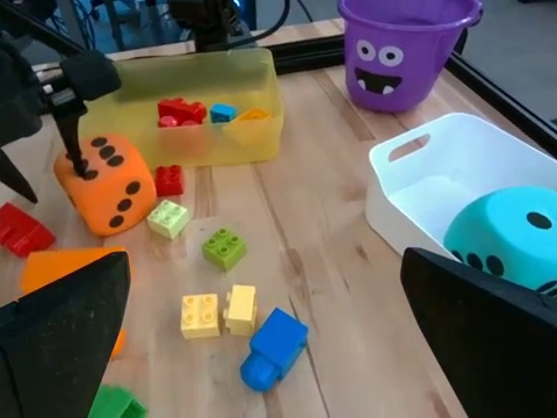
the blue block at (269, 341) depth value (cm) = 29
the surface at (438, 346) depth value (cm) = 10
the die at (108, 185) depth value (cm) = 36
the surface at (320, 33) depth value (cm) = 72
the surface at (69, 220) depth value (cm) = 41
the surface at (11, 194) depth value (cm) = 44
